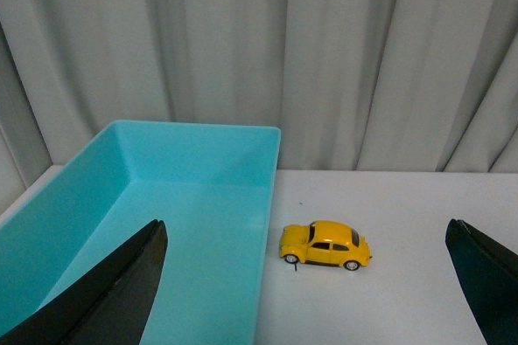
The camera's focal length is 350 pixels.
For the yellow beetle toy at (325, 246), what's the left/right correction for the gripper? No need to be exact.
5 cm right
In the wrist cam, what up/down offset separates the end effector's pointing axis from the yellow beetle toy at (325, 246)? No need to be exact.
22 cm down
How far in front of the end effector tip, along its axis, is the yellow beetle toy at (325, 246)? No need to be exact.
21 cm
